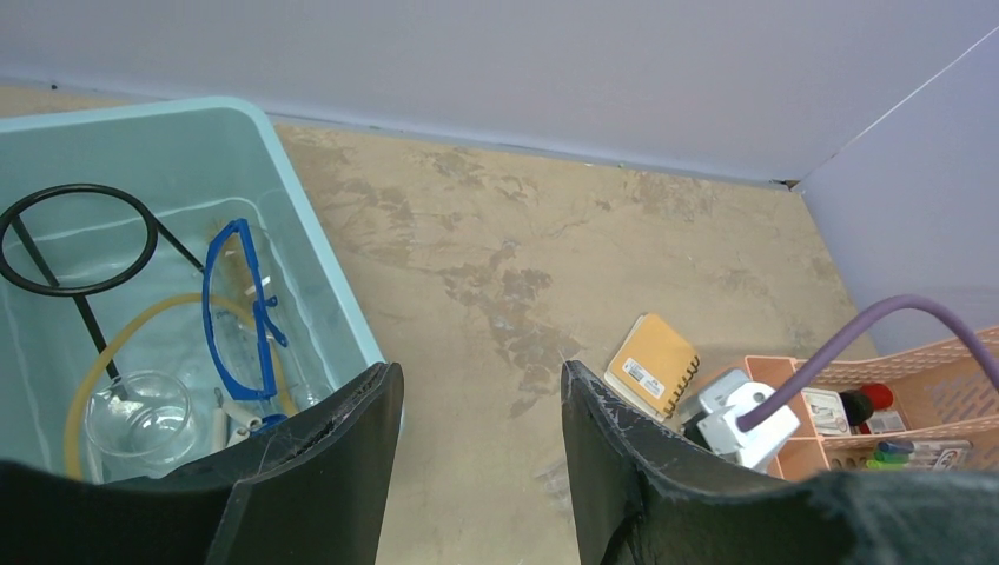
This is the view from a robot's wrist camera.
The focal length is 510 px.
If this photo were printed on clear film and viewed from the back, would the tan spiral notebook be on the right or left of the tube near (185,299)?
left
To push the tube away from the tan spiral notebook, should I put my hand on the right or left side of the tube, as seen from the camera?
right
